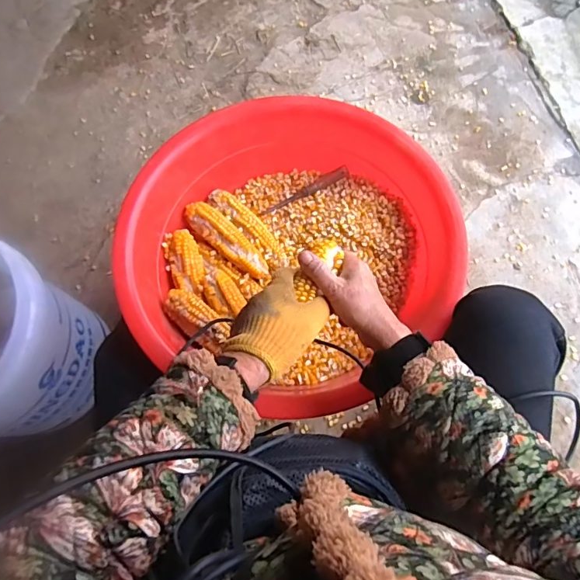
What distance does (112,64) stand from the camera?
1250 millimetres

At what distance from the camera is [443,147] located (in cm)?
112.1

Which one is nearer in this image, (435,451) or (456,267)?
(435,451)

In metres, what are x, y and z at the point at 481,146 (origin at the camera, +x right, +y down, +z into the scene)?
(0.507, -0.380, 1.120)

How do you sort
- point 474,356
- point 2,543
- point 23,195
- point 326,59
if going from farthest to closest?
point 326,59 → point 23,195 → point 474,356 → point 2,543

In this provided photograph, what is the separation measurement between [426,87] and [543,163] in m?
0.378

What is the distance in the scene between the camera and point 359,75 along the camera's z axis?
121.2 cm

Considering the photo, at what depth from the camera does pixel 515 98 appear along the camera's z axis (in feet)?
3.821

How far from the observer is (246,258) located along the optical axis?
66.6 centimetres

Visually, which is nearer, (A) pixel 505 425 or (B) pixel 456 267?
(A) pixel 505 425

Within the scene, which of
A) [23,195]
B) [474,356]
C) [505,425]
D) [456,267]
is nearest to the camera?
[505,425]

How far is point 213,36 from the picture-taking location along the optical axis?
50.36 inches

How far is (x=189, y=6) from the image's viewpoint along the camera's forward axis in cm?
132.1

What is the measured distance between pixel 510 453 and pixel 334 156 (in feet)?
1.670

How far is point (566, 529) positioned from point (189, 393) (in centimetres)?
29.4

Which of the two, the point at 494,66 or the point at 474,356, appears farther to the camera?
the point at 494,66

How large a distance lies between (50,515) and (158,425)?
8.0cm

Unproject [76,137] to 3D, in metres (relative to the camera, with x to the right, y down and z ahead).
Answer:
(-0.550, -0.398, 1.172)

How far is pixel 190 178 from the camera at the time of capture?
676mm

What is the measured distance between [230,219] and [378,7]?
1028 mm

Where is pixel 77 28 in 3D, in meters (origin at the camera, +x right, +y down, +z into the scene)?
(-0.606, -0.750, 1.270)

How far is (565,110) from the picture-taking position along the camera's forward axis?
1.148 metres

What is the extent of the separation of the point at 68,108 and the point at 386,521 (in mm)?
1282
